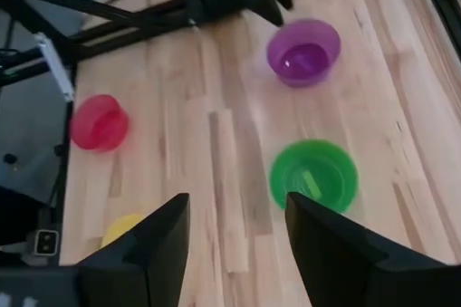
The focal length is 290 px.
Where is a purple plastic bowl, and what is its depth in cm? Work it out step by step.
Location: (303, 49)
Edge pixels: (267, 53), (339, 53)
Size in the image = 339 - 267 = 72 px
Real size: about 12.2 cm
Depth = focal length * real size / size in the image = 290 * 12.2 / 72 = 49.1 cm
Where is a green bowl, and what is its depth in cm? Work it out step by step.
Location: (313, 171)
Edge pixels: (271, 172), (357, 177)
Size in the image = sqrt((357 - 271)^2 + (177 - 172)^2) = 86 px
Real size: about 12.5 cm
Depth = focal length * real size / size in the image = 290 * 12.5 / 86 = 42.2 cm
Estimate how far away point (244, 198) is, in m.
0.486
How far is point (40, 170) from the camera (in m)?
1.871
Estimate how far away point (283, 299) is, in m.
0.421
